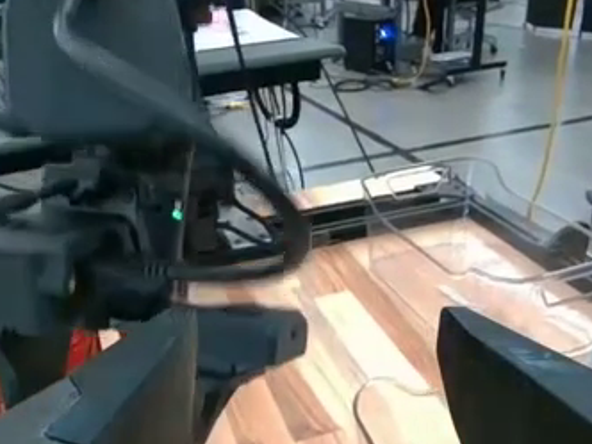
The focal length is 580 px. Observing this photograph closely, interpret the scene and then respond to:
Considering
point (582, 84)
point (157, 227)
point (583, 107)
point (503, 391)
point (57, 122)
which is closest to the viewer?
point (503, 391)

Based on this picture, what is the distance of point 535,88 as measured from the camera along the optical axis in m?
4.553

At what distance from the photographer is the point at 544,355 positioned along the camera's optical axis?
8.5 centimetres

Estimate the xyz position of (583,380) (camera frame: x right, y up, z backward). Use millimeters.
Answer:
(37, -21, -76)

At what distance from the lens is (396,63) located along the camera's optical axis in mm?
4953

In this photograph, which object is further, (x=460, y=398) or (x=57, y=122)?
(x=57, y=122)

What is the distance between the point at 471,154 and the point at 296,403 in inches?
120.19

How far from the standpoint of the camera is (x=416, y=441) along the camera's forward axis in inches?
17.92

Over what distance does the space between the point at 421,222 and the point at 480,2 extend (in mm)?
4405

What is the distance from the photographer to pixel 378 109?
164.99 inches

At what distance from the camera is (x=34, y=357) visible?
0.885 ft

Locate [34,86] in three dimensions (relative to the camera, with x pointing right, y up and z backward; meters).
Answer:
(-0.087, 0.045, -0.188)

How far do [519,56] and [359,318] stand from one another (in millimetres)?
5409

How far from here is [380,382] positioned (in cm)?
51.8

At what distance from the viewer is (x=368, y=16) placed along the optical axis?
4.820 meters

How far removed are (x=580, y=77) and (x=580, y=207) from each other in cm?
253.2

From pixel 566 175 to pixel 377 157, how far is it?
0.978m

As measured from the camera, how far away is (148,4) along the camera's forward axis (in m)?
0.192

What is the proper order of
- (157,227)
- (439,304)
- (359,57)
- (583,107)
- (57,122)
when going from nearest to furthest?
(57,122) < (157,227) < (439,304) < (583,107) < (359,57)

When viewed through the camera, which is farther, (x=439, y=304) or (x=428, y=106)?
(x=428, y=106)

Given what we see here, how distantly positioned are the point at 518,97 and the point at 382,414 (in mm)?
4326

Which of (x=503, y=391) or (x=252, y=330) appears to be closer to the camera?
(x=503, y=391)

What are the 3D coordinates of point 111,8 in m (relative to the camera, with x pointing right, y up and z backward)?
(-0.062, 0.071, -0.191)
